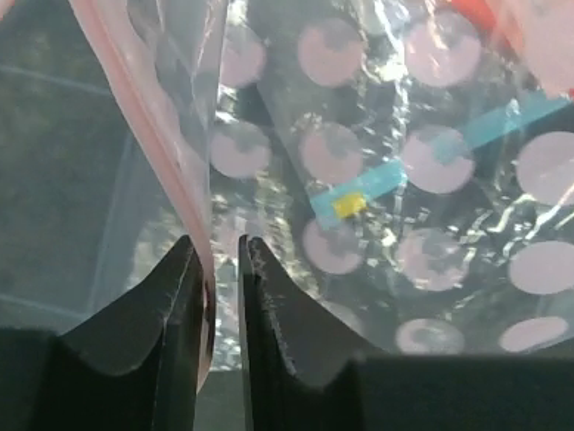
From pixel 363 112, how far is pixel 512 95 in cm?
6.6

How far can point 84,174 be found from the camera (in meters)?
0.266

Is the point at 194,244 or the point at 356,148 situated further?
the point at 356,148

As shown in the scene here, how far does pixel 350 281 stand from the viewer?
0.901 feet

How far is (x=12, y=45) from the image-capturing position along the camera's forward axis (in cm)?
25.8

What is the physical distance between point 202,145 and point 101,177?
52 millimetres

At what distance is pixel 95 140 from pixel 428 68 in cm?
15.6

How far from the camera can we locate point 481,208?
0.895 ft

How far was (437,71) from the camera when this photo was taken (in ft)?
0.848

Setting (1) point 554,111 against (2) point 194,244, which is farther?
(1) point 554,111

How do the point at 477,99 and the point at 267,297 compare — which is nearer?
the point at 267,297

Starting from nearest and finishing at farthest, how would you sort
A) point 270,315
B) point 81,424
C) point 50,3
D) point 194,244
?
point 81,424, point 270,315, point 194,244, point 50,3

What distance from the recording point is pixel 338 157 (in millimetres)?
266

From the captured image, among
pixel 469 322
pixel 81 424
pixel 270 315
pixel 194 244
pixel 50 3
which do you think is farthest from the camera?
pixel 469 322

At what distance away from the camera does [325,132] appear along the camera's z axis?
0.264 m

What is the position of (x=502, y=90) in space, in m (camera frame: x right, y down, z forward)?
(0.095, -0.056, 0.264)

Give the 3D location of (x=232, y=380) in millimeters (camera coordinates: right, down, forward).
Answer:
(-27, 79, 283)

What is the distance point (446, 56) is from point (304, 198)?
0.088 meters

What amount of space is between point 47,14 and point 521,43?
0.216 metres

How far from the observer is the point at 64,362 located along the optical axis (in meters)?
0.037

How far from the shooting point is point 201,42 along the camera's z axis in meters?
0.257

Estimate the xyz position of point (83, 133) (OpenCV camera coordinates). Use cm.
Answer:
(-9.7, -3.9, 26.5)

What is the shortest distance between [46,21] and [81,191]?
8.2cm
